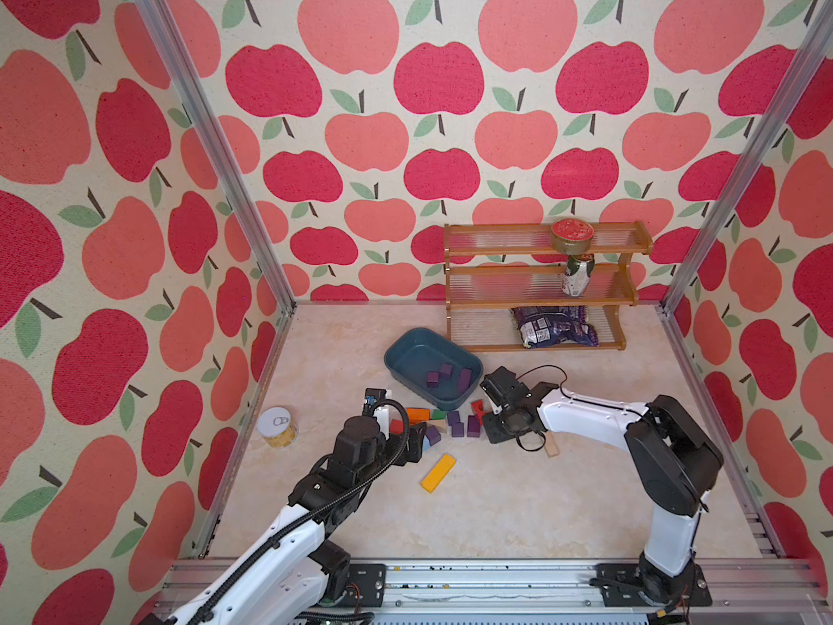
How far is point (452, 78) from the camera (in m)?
0.825
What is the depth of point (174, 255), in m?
0.768
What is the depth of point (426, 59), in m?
0.795
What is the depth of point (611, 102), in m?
0.855
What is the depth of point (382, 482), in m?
0.886
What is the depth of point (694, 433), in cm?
52.1
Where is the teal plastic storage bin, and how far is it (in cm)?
(424, 361), 108.7 cm
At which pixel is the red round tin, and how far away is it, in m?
(570, 236), 0.912 m
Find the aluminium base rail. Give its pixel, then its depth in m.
(502, 607), 0.738 m
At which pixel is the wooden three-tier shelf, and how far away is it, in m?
(511, 287), 1.220 m
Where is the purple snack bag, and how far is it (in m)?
(538, 326), 1.073 m
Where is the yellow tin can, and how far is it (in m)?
(276, 424), 0.912 m
